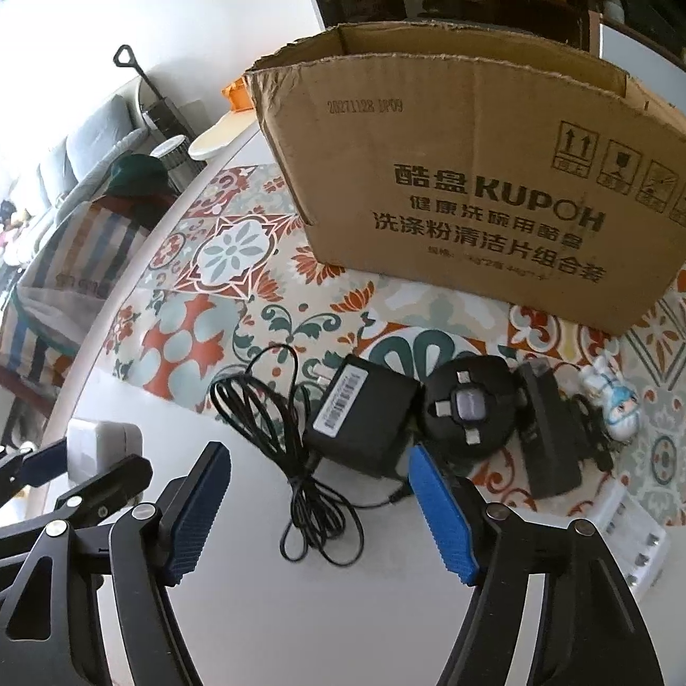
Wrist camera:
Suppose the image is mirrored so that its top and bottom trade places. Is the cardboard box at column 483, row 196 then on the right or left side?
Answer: right
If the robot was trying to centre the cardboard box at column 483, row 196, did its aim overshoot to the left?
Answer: yes
